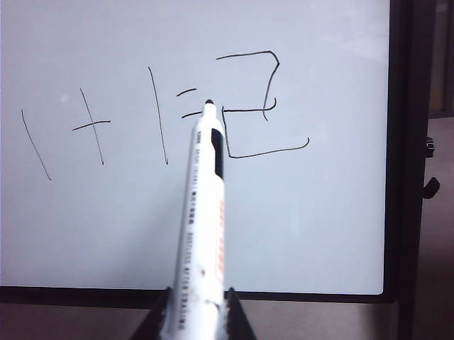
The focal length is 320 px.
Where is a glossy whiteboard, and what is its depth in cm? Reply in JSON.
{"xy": [319, 227], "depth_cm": 44.2}
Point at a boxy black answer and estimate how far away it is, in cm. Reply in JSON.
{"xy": [248, 110], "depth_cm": 38.7}
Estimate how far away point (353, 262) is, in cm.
45.8
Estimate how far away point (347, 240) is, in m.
0.444
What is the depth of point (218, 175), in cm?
12.5
